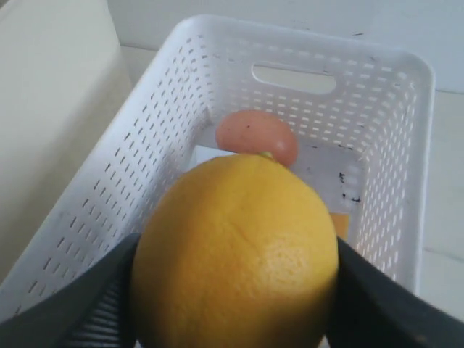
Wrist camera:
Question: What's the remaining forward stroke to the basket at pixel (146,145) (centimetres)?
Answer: 9.5 cm

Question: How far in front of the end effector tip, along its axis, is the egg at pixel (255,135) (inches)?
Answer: 4.7 in

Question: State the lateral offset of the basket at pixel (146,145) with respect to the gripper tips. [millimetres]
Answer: Left by 49 mm

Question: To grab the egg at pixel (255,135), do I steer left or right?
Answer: Right

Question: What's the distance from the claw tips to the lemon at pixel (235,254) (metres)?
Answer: 0.046 m

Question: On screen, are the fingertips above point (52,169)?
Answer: No

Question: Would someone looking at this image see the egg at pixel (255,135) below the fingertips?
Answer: No

